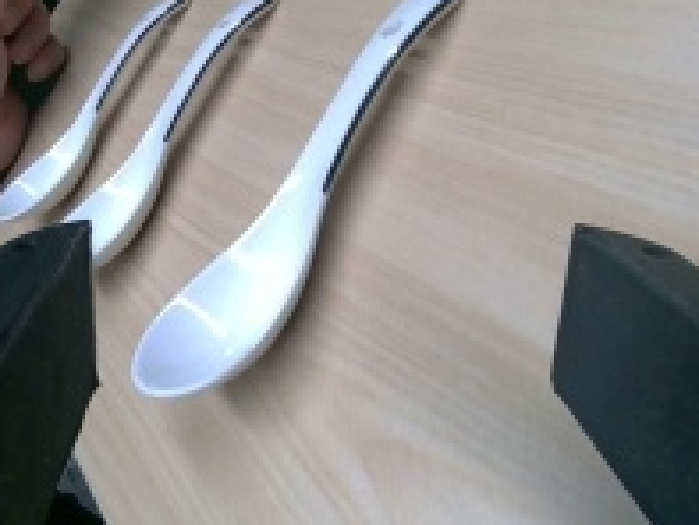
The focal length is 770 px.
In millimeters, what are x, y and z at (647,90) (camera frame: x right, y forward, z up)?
(58, 158, 34)

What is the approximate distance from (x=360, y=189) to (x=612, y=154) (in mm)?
67

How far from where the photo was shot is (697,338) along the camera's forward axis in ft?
0.26

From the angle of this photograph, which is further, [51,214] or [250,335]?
[51,214]

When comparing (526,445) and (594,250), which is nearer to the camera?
(594,250)

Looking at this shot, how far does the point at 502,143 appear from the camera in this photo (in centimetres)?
17.8

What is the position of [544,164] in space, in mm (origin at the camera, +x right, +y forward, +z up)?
(40, 167, 21)

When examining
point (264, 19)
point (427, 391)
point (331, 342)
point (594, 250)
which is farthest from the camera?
point (264, 19)

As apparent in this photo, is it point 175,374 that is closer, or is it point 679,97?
point 679,97

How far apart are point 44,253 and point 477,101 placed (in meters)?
0.13

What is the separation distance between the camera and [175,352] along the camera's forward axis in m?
0.20

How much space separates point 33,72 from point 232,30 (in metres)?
0.19

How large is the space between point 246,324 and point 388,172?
0.174 feet

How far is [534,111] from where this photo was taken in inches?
6.91

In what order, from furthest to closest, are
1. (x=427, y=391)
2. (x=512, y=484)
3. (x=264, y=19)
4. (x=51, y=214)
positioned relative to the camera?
(x=51, y=214) > (x=264, y=19) > (x=427, y=391) > (x=512, y=484)

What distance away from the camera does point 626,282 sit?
90mm

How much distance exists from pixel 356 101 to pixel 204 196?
78 mm

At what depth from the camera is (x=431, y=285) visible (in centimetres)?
17.5

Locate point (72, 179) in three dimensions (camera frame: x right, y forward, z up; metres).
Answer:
(-0.122, 0.328, 0.037)

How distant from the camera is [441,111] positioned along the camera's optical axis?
0.643 feet

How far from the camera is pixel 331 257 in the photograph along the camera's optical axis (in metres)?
0.20

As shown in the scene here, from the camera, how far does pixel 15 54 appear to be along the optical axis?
40.3 cm

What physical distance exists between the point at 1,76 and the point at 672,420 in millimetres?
394
